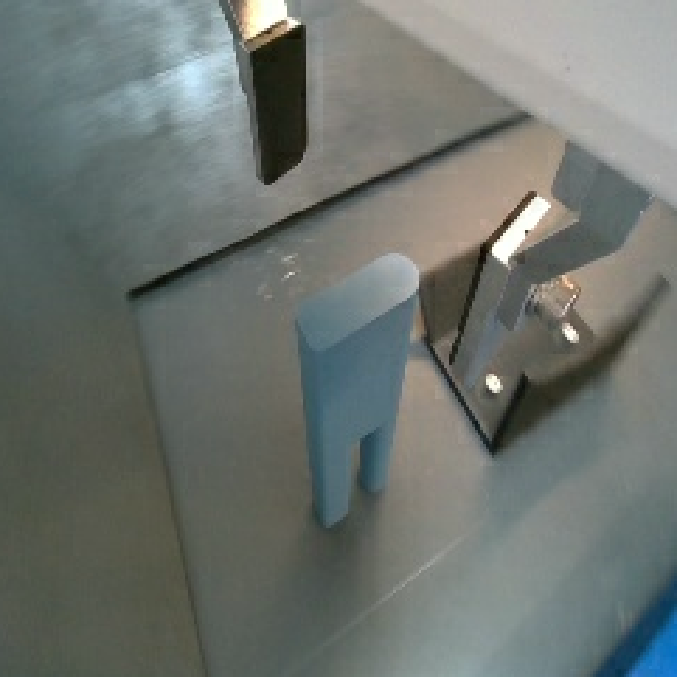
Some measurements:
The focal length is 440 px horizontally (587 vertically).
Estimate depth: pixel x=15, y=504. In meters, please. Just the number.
0.217

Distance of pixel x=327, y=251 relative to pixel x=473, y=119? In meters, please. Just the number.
0.199

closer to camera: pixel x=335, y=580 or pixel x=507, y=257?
pixel x=507, y=257

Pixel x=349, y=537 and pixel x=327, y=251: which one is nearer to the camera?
pixel x=349, y=537

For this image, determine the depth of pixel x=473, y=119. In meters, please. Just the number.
0.459

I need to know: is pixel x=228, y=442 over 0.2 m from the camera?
Yes

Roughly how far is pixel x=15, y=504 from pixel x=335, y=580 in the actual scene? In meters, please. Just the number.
0.176

